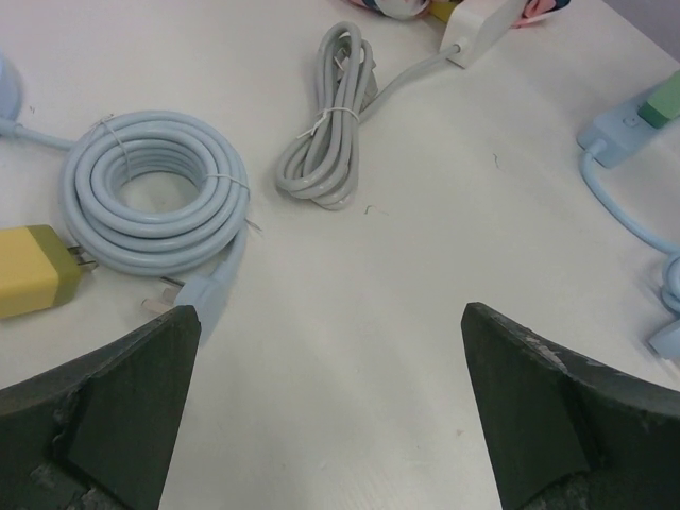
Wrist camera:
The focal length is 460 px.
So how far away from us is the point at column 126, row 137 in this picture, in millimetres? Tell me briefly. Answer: Around 270 millimeters.
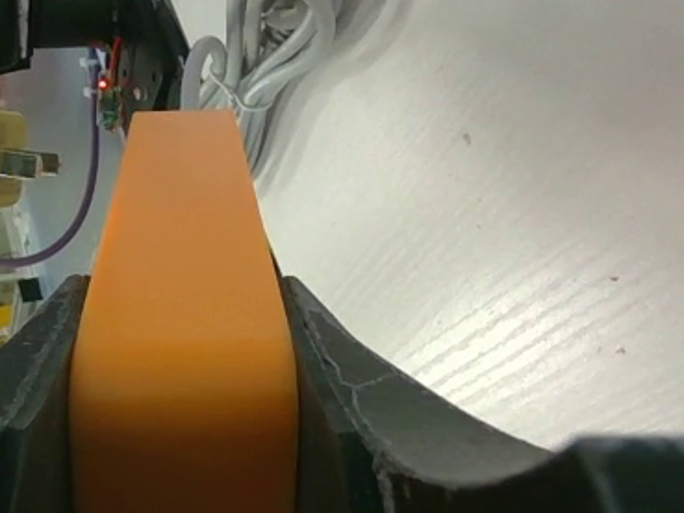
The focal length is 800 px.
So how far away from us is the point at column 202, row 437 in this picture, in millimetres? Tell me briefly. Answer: Around 101 millimeters.
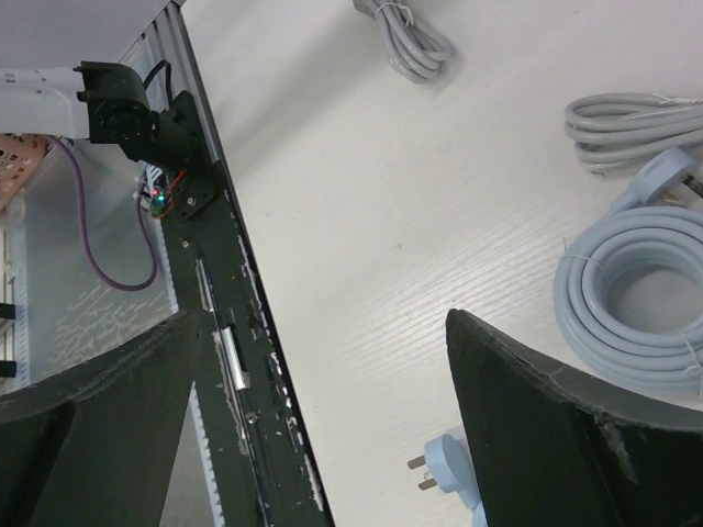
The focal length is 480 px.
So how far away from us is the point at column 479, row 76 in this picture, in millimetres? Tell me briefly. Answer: Around 414 millimeters.
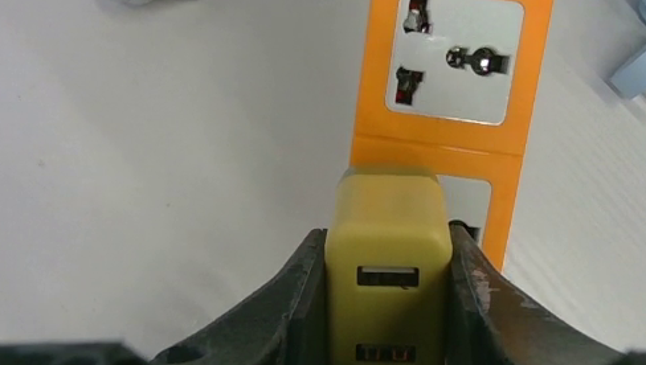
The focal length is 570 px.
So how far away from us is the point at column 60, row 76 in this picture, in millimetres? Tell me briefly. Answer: Around 294 millimeters.
